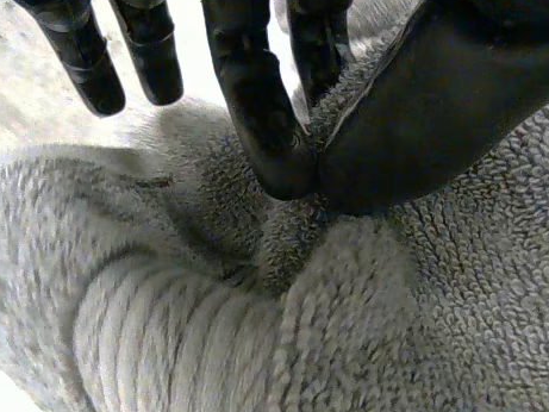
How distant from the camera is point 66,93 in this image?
61.1 centimetres

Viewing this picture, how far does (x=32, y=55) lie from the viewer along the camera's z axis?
1.920 ft

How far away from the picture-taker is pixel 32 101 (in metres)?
0.583

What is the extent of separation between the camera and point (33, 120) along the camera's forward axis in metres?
0.583

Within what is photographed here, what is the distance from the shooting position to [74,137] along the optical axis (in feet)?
2.024

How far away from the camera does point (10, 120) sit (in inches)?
22.24
